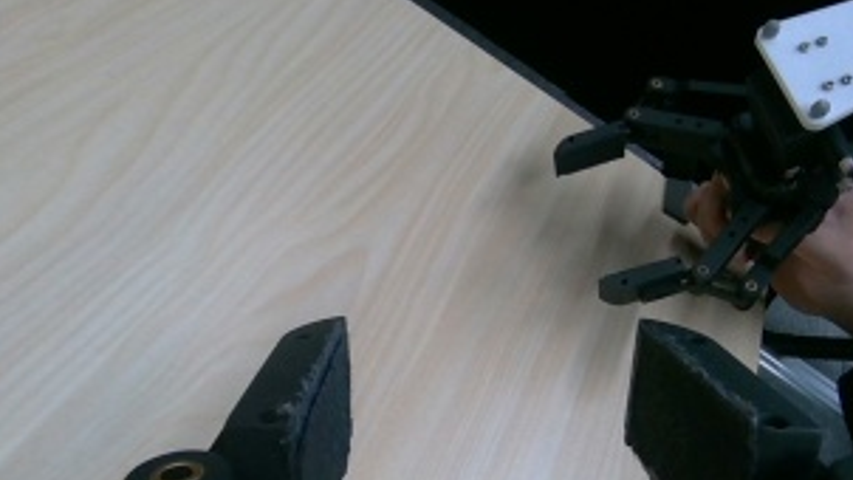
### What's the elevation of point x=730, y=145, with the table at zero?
0.09m.

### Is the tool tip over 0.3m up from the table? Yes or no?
No.

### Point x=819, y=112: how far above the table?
0.14m.

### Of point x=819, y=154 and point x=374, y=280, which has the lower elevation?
Point x=374, y=280.

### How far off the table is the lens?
0.24m.

